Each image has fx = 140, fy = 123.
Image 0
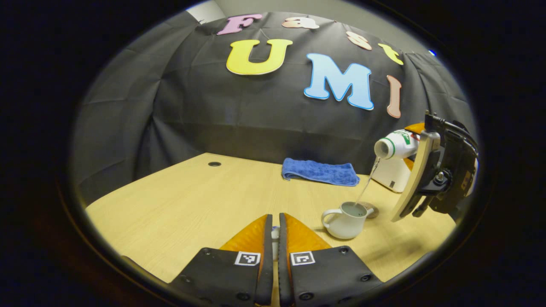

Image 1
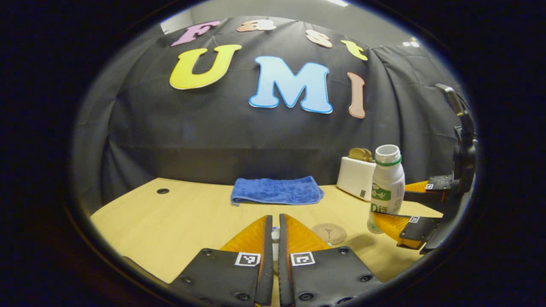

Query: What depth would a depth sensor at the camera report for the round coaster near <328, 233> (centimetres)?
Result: 26.2 centimeters
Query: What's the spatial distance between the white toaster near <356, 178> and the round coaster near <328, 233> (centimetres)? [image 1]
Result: 31.9 centimeters
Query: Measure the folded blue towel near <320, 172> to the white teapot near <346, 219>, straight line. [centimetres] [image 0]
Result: 34.7 centimeters
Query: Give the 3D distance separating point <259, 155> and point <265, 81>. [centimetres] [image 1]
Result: 37.8 centimeters
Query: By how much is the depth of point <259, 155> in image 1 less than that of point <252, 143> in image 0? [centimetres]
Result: 8.6 centimeters
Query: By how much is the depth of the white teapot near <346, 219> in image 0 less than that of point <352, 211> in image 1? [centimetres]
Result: 16.7 centimeters
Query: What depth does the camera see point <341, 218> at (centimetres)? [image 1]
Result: 33.1 centimeters
